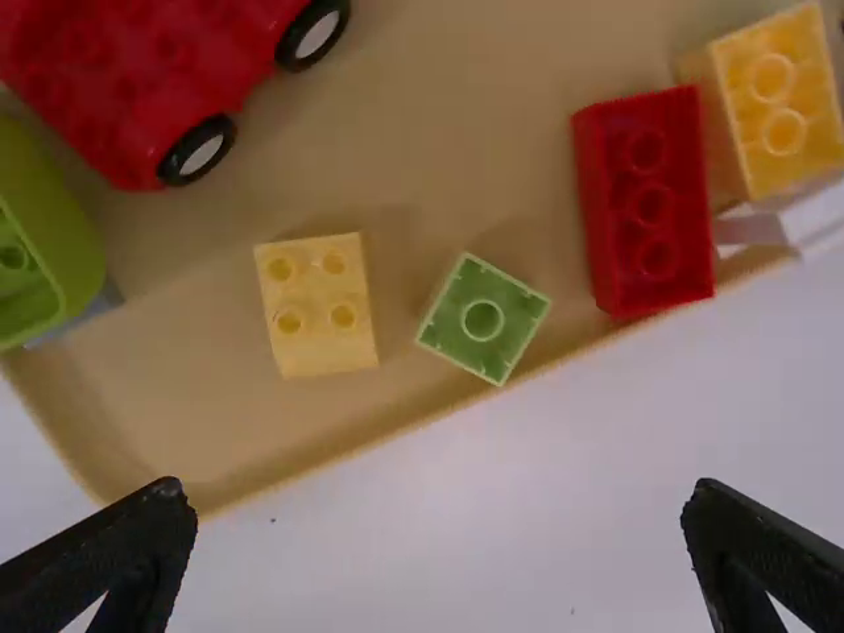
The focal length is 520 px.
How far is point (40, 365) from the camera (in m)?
0.180
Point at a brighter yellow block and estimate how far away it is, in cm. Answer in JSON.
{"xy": [778, 99], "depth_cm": 15.2}
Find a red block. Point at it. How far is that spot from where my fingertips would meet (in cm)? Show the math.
Where the fingertips would meet: pixel (435, 508), depth ≈ 9.5 cm
Red block: pixel (648, 203), depth ≈ 15.9 cm
Forward = object depth - fingertip depth = 15.9 - 9.5 = 6.4 cm
Right of the fingertips ≈ 6.6 cm
Down from the fingertips ≈ -7.1 cm
Straight-line distance = √(forward² + right² + down²) = √(6.4² + 6.6² + (-7.1)²) = 11.6 cm
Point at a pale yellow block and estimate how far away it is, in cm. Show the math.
Location: (317, 305)
Opposite edges: (264, 313), (369, 299)
Size in pixels = √((369 - 264)² + (313 - 299)²) = 106 px
Physical size ≈ 3.3 cm
Depth = focal length · physical size / size in pixels = 520 · 3.3 / 106 = 16.2 cm
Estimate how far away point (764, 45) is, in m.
0.150
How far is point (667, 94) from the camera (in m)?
0.151
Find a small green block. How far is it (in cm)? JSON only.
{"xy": [482, 319], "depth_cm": 16.6}
